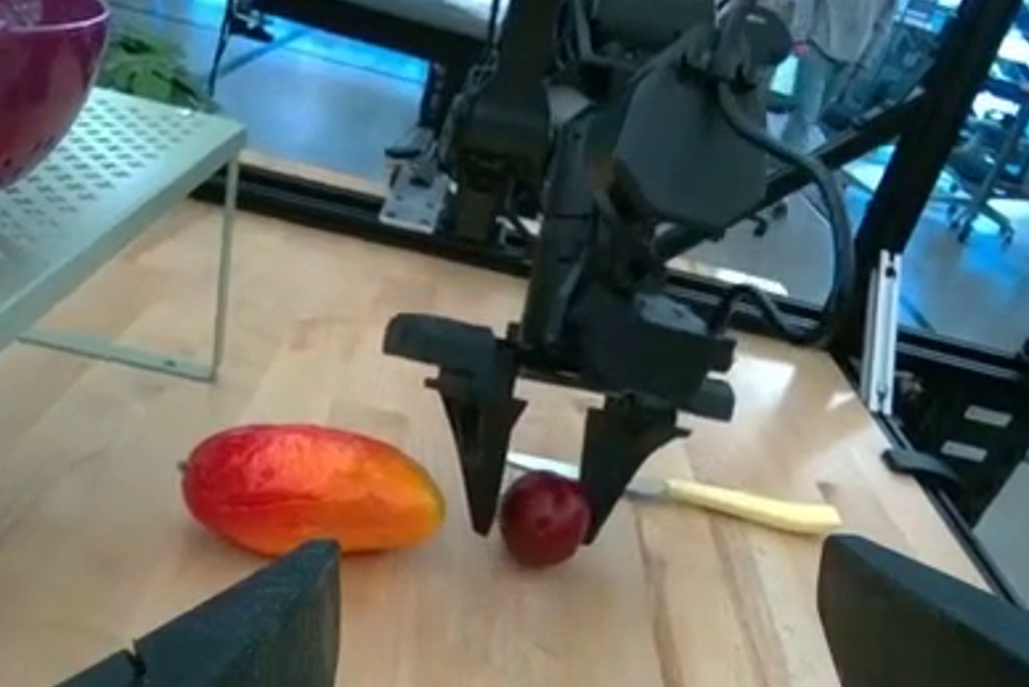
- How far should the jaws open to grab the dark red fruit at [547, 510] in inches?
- For the dark red fruit at [547, 510], the width is 1.8 inches.
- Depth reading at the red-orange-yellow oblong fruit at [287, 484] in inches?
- The depth of the red-orange-yellow oblong fruit at [287, 484] is 14.8 inches.
